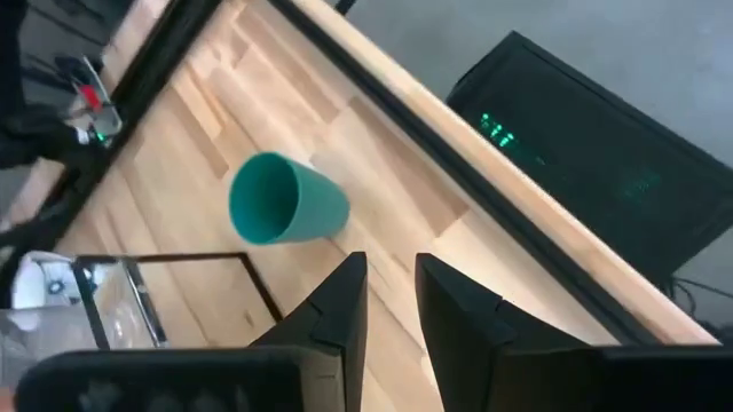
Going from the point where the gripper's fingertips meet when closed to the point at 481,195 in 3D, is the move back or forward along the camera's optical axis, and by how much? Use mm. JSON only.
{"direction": "forward", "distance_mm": 206}

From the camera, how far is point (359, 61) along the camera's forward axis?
15.28 inches

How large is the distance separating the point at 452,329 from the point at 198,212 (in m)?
0.47

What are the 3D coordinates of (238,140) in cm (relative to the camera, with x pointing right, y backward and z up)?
(-15.9, -47.3, 8.0)

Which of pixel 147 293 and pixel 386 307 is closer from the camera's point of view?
pixel 147 293

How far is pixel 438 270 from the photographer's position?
9.3cm

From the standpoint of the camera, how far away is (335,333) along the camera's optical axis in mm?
62

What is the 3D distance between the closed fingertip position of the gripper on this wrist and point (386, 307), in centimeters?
25.9

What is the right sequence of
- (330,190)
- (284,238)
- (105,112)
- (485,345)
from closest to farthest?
(485,345) → (284,238) → (330,190) → (105,112)

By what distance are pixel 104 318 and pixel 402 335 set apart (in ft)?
0.80

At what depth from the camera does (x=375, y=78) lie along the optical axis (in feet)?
1.24

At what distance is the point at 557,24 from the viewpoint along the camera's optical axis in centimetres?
108.5

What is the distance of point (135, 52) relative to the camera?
1.968ft

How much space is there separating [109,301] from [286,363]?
339mm

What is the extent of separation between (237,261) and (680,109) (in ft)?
3.57

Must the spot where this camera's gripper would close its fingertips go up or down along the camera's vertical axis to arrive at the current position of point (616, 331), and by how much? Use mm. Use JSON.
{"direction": "down", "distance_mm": 73}

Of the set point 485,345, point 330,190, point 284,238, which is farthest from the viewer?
point 330,190

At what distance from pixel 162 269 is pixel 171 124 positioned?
208 millimetres

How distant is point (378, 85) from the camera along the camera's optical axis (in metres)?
0.37

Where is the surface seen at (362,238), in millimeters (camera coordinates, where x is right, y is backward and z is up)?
(-2, -376, -35)

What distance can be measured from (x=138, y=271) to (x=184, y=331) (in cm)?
19.4

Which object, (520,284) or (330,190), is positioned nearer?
(520,284)

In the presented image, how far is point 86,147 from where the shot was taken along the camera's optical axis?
565 millimetres

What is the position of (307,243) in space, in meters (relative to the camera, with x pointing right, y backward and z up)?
(-0.062, -0.406, -0.043)

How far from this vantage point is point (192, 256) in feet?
1.25

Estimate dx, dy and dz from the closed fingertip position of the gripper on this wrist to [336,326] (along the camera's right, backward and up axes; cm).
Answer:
(-1.5, 4.5, -0.3)

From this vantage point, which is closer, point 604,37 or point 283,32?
point 283,32
